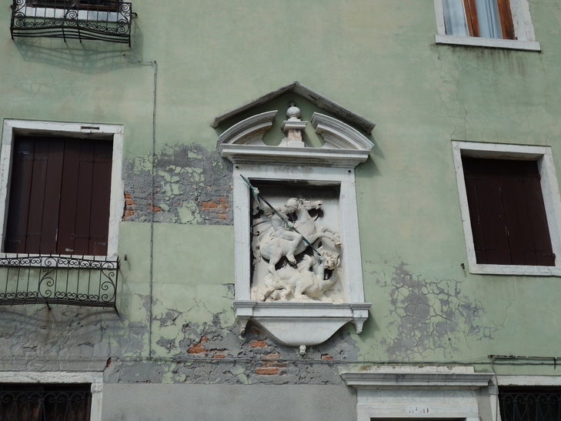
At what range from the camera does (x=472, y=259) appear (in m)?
9.16

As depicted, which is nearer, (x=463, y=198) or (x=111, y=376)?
(x=111, y=376)

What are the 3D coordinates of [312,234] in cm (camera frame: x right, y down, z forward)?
(36, 27, 900)

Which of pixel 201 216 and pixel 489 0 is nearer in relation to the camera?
pixel 201 216

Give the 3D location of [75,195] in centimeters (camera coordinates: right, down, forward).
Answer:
(-223, -17, 874)

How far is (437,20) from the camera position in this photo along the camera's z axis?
10.3m

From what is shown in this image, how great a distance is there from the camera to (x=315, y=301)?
8641 mm

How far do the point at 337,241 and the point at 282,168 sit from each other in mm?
1039

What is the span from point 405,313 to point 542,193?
8.01 ft

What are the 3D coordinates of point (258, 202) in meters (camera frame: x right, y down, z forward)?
(-0.25, -0.09, 9.09)

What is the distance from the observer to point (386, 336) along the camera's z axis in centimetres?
867

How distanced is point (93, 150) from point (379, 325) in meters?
3.69

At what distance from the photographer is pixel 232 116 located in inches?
360

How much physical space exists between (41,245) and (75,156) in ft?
3.54

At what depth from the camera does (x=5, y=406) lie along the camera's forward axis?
309 inches

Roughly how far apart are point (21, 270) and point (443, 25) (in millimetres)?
5957

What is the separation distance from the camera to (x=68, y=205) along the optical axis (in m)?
8.70

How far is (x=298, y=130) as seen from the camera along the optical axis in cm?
931

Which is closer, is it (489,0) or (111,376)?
(111,376)

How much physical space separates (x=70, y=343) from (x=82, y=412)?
685mm

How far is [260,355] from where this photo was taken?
8349 mm
